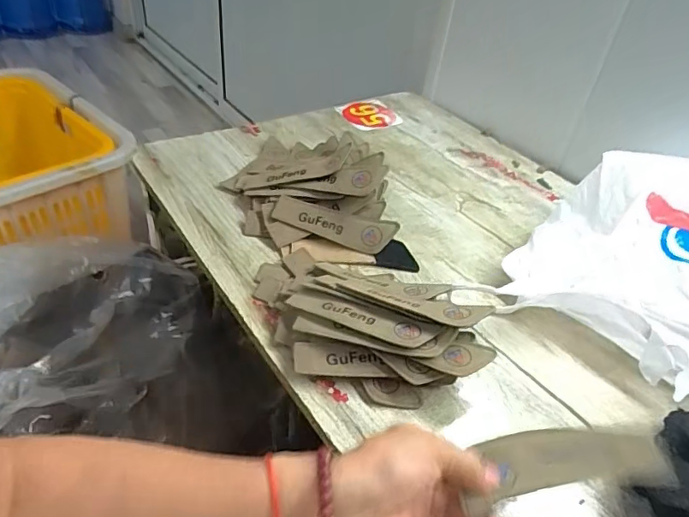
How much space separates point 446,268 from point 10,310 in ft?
2.330

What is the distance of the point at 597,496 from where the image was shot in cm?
42.5

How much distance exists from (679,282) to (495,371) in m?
0.205

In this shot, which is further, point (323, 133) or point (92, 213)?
point (92, 213)

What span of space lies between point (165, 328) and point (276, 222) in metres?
0.352

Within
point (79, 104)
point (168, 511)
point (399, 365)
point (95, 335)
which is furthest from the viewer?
point (79, 104)

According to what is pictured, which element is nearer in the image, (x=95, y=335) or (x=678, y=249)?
(x=678, y=249)

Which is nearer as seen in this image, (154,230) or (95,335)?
(95,335)

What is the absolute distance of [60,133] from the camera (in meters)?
1.311

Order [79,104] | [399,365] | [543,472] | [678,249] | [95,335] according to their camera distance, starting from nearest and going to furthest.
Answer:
[543,472] < [399,365] < [678,249] < [95,335] < [79,104]

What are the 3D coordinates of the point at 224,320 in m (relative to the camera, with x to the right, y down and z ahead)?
(-0.228, 0.118, 0.947)

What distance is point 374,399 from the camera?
0.473 meters

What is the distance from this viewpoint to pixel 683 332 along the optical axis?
19.40 inches

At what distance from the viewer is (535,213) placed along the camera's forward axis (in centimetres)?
76.9

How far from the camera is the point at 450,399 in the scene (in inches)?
19.14

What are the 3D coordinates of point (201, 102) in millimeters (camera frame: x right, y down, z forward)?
(-732, -797, 2566)

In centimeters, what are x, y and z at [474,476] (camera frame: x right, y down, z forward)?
(8.4, 14.2, 32.7)

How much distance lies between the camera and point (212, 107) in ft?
8.366

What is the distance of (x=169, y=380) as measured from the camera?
76.5 cm

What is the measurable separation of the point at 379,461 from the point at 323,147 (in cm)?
59.1

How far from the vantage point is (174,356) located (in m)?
0.825

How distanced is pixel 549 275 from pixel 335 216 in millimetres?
263

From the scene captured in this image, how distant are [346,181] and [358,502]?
426 mm
